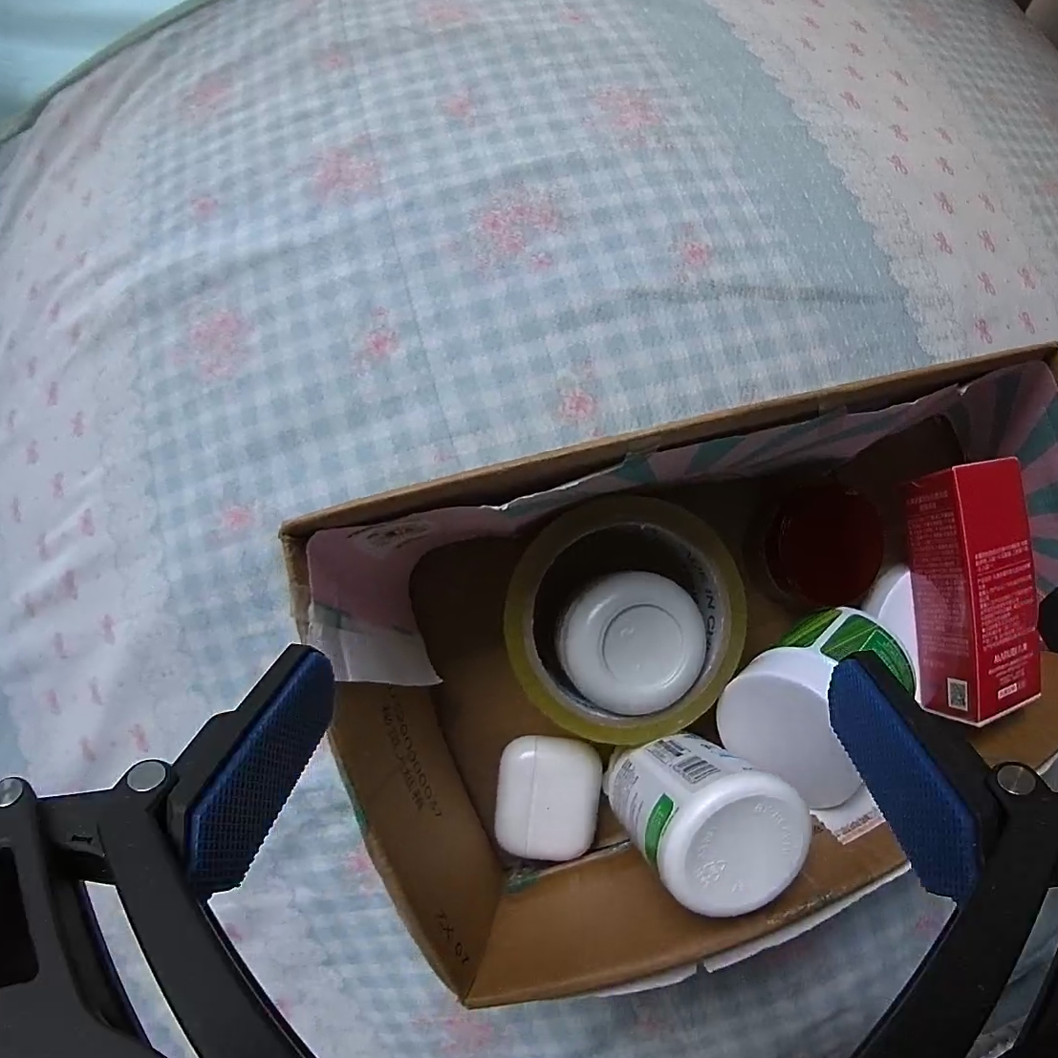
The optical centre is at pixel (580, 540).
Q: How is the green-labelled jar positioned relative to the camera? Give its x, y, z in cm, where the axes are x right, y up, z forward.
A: [7.7, -9.2, 19.2]
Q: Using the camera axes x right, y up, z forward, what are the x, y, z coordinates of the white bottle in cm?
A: [1.7, -5.6, 21.1]
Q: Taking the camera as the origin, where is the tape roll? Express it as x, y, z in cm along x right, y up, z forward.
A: [-2.1, -5.5, 21.0]
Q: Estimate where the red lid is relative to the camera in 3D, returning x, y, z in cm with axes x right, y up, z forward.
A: [9.9, -2.2, 23.0]
